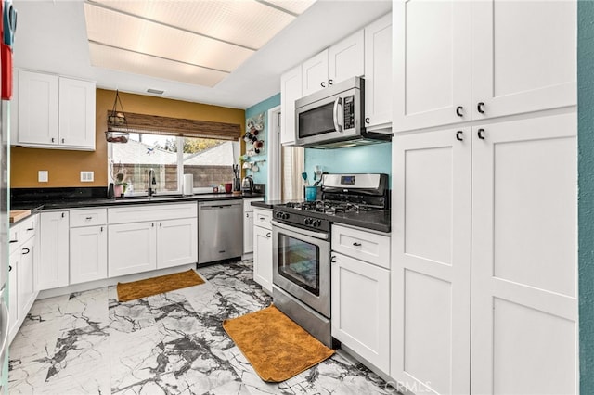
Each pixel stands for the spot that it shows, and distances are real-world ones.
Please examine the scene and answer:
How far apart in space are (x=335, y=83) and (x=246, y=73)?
123 cm

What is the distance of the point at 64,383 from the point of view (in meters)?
1.79

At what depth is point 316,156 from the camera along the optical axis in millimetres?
3467

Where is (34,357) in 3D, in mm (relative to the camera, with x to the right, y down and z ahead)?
(-1771, 1082, 2043)

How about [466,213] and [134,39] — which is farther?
[134,39]

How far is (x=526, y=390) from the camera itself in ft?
3.77

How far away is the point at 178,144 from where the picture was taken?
456 cm

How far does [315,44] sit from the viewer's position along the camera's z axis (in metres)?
2.61

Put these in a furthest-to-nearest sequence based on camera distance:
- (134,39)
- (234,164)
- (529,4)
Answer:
(234,164), (134,39), (529,4)

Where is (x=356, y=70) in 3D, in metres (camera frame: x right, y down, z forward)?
(0.47, -1.00, 2.38)

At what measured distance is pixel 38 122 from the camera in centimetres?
322

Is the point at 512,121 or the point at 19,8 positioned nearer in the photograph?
the point at 512,121

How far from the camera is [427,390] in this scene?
4.91 feet

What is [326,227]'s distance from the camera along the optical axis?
212 centimetres

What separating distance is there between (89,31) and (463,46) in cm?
249

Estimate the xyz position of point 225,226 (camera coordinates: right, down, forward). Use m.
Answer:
(-0.99, 0.40, 4.17)

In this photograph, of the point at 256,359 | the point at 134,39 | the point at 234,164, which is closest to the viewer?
the point at 256,359

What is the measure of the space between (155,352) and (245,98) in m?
3.38

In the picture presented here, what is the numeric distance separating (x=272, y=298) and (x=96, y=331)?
1.49 meters

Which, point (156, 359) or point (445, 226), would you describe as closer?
point (445, 226)

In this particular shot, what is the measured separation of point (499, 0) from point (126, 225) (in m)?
3.75

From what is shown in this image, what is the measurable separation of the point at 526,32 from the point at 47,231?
13.1 ft

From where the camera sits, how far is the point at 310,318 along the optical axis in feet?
7.64
